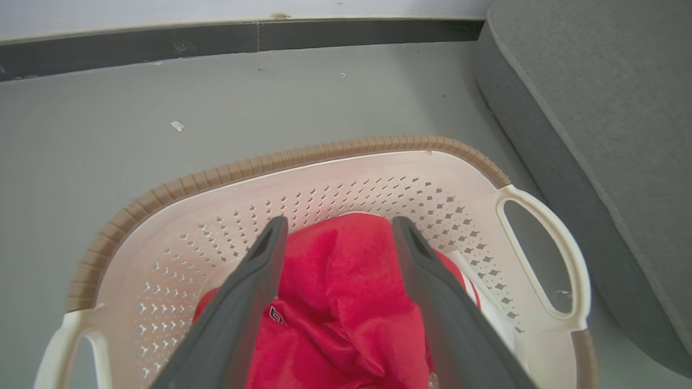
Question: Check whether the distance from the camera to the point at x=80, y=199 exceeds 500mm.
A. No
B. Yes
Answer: A

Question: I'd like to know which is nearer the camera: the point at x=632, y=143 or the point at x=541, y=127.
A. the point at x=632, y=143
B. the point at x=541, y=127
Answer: A

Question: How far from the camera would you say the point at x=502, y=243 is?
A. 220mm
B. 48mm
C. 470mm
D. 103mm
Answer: A

